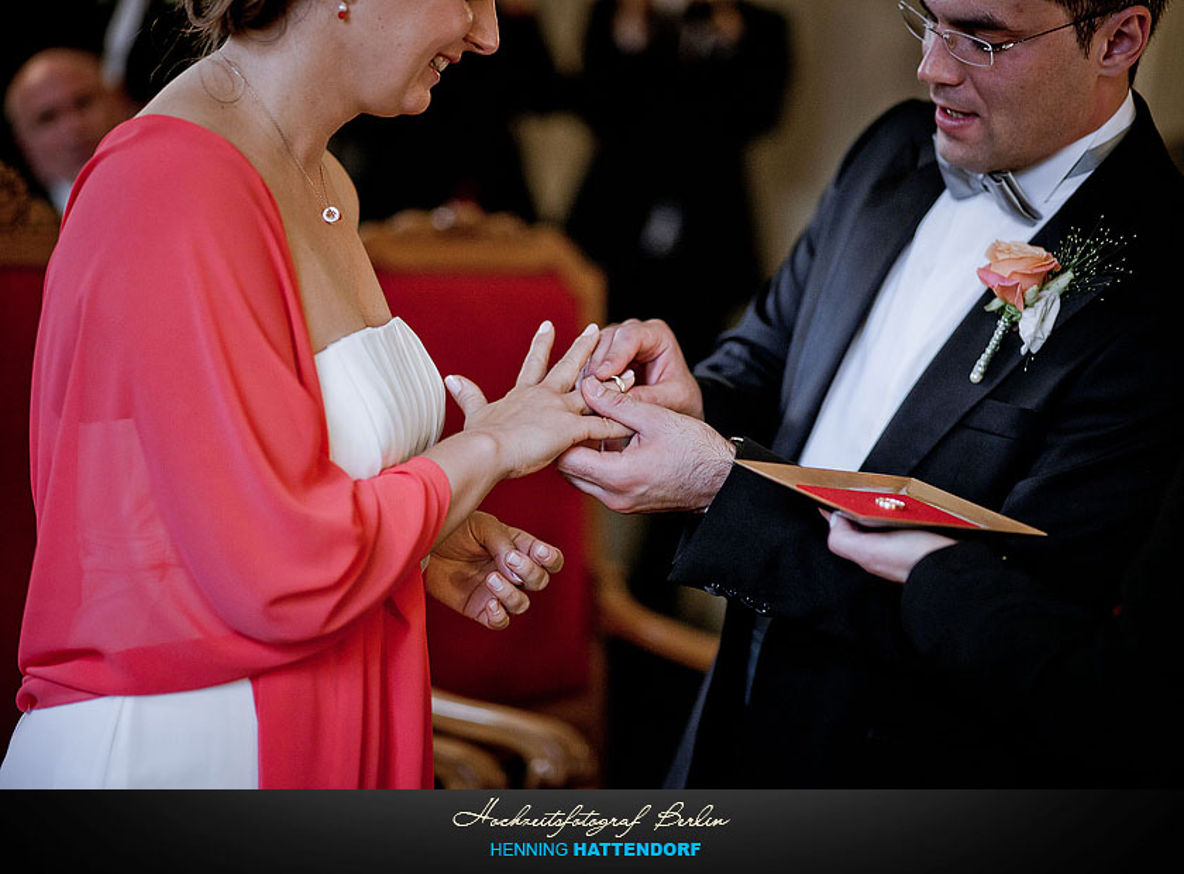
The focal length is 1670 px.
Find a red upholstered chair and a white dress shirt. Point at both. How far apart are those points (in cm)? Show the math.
Red upholstered chair: at (485, 346), depth ≈ 207.4 cm
White dress shirt: at (933, 302), depth ≈ 176.3 cm
Difference across the image ≈ 49.4 cm
Depth difference = 207.4 − 176.3 = 31.1 cm
Straight-line distance = √(difference across the image² + depth difference²) = √(49.4² + 31.1²) = 58.4 cm
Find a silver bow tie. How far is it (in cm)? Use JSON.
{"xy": [1008, 182], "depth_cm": 169.1}
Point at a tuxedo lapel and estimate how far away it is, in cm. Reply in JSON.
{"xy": [978, 324], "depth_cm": 167.5}
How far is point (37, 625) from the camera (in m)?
1.360
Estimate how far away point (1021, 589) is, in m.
1.506
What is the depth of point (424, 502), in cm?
136.9
